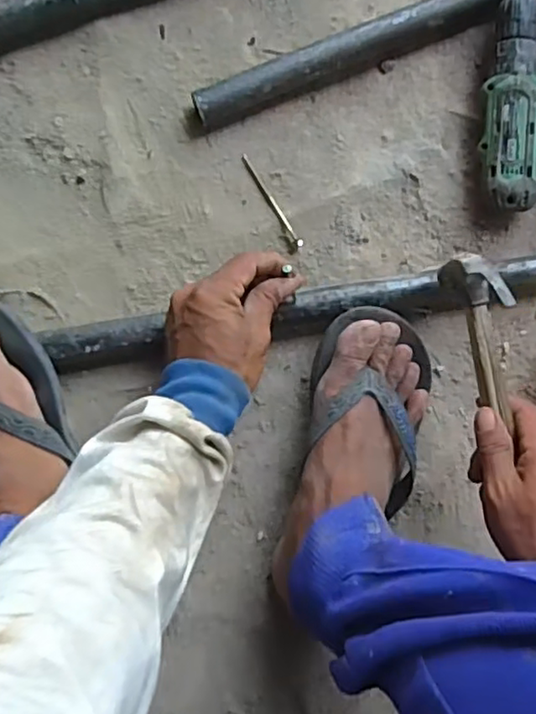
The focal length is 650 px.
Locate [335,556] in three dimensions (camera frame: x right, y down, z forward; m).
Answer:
(0.048, 0.136, 0.455)

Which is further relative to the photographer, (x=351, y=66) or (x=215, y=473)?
(x=351, y=66)

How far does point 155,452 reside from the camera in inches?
15.67

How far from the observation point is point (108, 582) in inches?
13.00

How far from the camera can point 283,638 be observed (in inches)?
22.89

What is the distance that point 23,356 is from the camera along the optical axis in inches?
20.06

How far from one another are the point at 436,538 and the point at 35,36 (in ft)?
1.837

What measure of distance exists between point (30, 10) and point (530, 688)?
57.2 cm

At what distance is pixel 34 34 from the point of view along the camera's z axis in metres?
0.549

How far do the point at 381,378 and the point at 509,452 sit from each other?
0.113 meters

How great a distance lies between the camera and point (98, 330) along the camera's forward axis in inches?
20.98

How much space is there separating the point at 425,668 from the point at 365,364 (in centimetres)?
24.6

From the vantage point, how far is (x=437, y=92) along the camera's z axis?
579 millimetres

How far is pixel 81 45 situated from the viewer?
0.559 meters

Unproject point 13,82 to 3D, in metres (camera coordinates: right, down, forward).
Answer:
(-0.213, -0.234, 0.554)

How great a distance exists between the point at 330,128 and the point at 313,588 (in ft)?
1.268

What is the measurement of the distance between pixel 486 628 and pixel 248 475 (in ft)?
1.032

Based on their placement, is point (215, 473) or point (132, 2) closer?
point (215, 473)

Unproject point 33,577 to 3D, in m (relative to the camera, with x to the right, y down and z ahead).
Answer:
(-0.104, 0.098, 0.312)

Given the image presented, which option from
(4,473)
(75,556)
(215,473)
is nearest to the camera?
(75,556)

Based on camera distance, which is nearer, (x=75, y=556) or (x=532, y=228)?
(x=75, y=556)

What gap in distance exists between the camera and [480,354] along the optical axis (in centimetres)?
47.9

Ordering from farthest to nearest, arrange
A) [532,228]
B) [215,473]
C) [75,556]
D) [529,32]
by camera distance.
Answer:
[532,228]
[529,32]
[215,473]
[75,556]
